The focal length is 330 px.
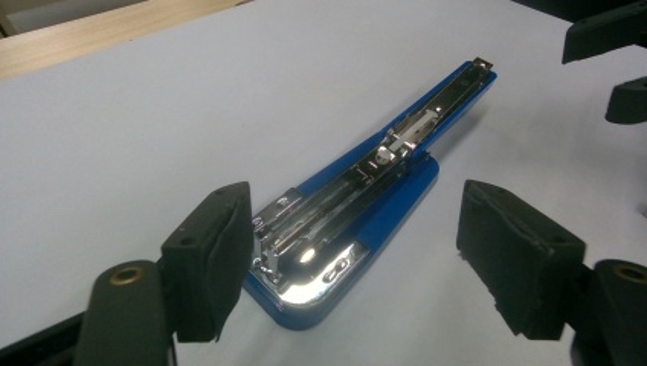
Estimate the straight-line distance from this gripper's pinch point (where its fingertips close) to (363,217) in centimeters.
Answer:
6.0

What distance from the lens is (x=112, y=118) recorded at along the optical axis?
21.6cm

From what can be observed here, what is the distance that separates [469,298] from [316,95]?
17.3cm

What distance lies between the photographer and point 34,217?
6.59 inches

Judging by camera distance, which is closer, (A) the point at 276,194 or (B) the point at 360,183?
(B) the point at 360,183

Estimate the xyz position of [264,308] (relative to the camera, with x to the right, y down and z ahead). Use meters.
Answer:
(-0.027, 0.057, 0.149)

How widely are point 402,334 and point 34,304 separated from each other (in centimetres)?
16.2

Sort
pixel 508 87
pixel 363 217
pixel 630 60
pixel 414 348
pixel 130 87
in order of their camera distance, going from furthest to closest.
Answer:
1. pixel 630 60
2. pixel 508 87
3. pixel 130 87
4. pixel 363 217
5. pixel 414 348

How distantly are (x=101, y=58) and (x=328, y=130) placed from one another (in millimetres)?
185

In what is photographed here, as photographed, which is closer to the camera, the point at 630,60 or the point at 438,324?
the point at 438,324

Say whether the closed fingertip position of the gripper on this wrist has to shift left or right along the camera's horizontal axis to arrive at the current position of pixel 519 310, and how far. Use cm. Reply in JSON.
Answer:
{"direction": "right", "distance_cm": 3.4}

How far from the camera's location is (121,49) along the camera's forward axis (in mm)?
263

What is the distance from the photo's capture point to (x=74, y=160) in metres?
0.192

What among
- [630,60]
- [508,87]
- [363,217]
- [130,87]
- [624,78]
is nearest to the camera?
[363,217]

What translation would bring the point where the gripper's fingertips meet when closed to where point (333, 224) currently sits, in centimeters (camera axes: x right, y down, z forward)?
(-0.5, 1.2, 3.9)

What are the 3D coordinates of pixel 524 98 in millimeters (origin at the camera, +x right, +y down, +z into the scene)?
(174, -74, 285)

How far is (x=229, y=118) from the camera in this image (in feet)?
0.751

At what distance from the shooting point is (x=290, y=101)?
9.74 inches

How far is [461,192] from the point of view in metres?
0.209

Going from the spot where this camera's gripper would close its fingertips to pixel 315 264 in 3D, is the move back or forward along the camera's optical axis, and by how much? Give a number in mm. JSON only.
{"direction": "forward", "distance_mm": 35}

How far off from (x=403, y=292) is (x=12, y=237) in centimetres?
19.3

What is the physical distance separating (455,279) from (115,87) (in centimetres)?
25.5

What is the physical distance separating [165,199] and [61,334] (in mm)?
132

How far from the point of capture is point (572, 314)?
6.6 cm

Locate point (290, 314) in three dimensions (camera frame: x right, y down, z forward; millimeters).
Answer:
(-14, 57, 142)

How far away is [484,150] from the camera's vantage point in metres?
0.237
